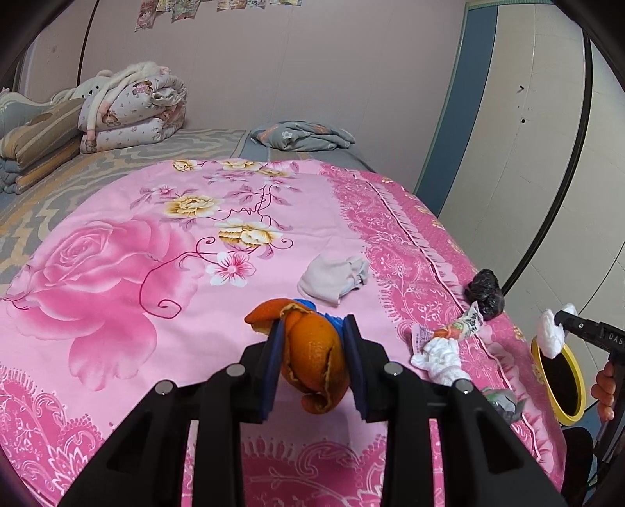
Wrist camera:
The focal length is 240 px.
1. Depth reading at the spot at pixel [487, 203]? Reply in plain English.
Depth: 103.2 cm.
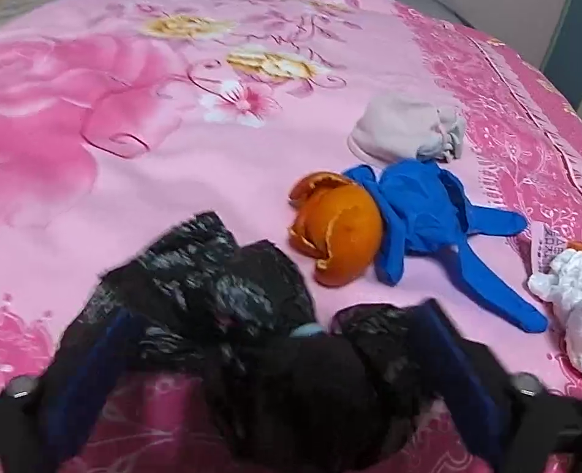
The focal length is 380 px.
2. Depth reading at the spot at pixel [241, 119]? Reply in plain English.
Depth: 26.9 cm.
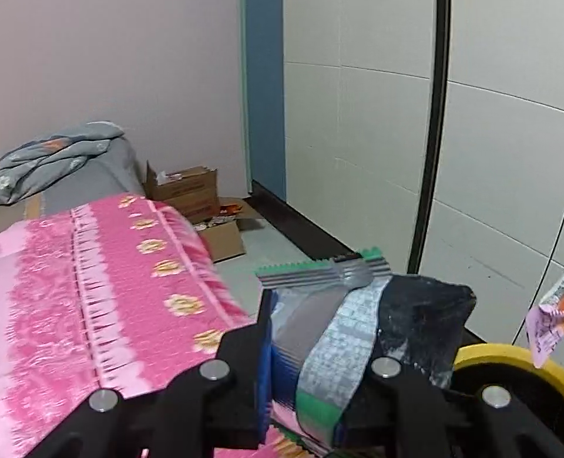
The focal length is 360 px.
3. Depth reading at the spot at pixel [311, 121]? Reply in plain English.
Depth: 129.6 cm.
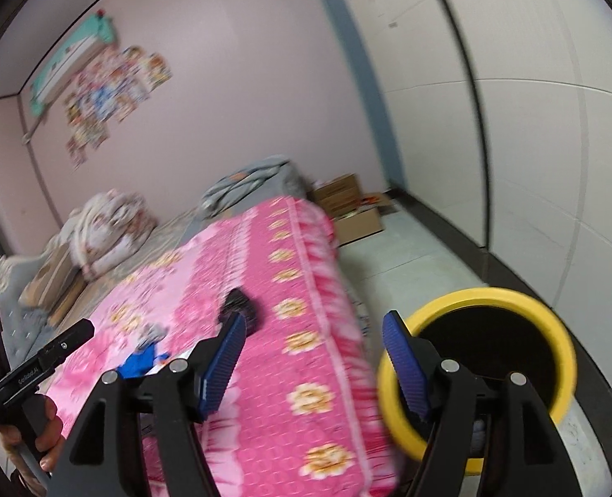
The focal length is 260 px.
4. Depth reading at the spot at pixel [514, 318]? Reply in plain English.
Depth: 27.7 cm.
